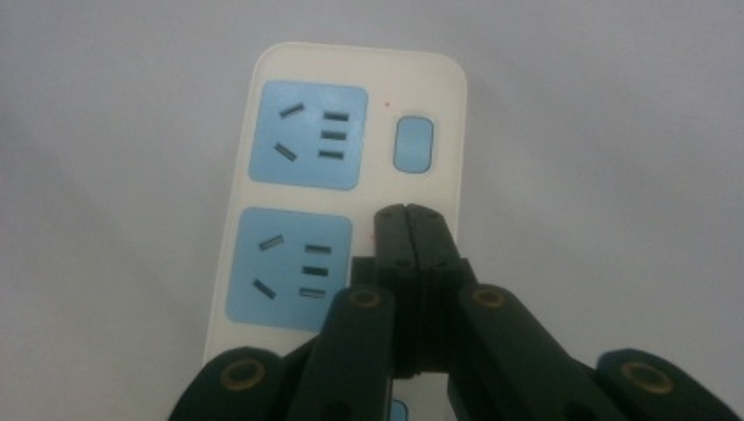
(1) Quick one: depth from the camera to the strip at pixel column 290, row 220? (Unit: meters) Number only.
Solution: 0.115
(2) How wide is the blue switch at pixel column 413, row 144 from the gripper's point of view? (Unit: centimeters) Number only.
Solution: 1.1
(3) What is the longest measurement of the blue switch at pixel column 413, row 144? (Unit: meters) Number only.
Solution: 0.018
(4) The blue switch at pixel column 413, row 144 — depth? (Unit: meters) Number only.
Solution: 0.119
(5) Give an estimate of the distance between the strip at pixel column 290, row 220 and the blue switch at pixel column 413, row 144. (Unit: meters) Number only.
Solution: 0.044
